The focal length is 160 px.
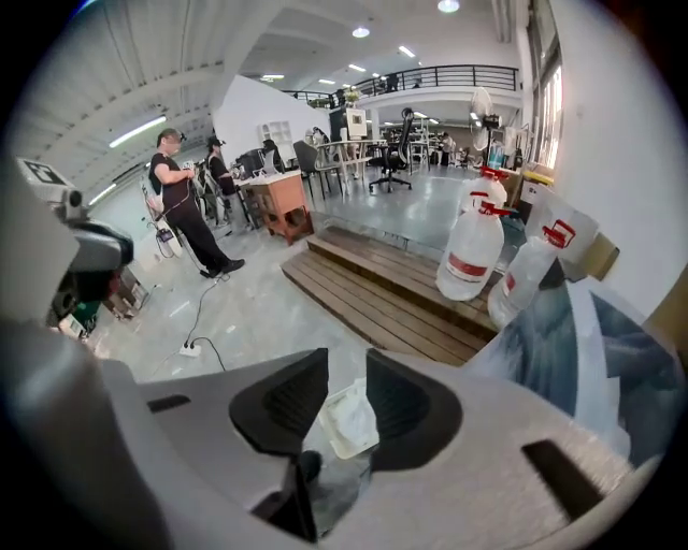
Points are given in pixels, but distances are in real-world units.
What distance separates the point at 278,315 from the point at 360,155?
9.337 ft

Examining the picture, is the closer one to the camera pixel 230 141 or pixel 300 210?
pixel 300 210

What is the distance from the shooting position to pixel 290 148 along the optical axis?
180.53 inches

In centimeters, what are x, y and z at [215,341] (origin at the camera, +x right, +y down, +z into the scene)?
(-99.9, 54.6, 100.3)

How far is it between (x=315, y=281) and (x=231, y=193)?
7.646ft

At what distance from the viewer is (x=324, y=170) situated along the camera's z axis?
198.9 cm

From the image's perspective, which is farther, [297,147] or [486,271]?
[297,147]

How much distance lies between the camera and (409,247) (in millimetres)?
1189

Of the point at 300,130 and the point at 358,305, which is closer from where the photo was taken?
the point at 358,305

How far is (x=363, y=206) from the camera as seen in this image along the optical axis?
1841 millimetres

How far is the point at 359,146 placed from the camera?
2.355 m

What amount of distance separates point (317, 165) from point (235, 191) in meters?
1.485

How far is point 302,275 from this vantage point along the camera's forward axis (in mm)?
1295

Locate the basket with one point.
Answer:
(350, 420)

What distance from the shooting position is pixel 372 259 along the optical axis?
1180mm

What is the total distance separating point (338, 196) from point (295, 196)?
0.870 metres

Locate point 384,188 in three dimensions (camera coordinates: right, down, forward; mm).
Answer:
(637, -1322, 2408)

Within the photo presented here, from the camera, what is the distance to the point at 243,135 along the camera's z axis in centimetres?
332.6
